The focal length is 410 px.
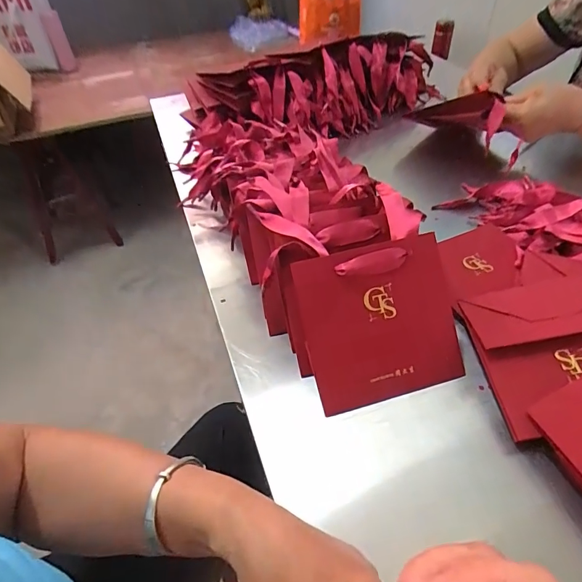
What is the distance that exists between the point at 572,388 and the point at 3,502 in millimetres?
441

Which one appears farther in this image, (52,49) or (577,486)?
(52,49)

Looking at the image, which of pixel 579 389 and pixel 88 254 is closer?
pixel 579 389

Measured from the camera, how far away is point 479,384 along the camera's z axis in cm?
37.8

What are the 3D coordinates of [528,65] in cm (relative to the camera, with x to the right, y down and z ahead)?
(57.4, -54.4, 98.4)

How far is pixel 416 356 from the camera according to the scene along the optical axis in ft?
1.228

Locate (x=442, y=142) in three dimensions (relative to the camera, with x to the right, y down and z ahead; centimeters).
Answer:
(28.0, -27.5, 75.2)

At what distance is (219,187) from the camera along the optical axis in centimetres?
54.5

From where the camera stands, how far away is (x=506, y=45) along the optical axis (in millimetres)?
904

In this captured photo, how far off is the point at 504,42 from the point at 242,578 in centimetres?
109.8

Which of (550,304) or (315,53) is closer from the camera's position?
(550,304)

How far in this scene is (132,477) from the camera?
0.278 m

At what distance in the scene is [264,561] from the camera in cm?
22.4

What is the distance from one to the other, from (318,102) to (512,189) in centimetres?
39.6

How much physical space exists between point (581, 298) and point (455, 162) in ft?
1.589

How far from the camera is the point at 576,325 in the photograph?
35.4cm

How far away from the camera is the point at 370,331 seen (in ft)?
1.198

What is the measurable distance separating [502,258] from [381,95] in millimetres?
487

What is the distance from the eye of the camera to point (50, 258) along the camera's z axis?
6.640ft

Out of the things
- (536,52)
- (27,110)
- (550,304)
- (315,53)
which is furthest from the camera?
(27,110)

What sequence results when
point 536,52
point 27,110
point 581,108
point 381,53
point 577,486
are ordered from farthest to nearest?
point 27,110
point 536,52
point 381,53
point 581,108
point 577,486

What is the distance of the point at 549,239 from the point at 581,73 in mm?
641

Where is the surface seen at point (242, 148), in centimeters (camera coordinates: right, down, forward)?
(-6.3, -18.6, 53.0)
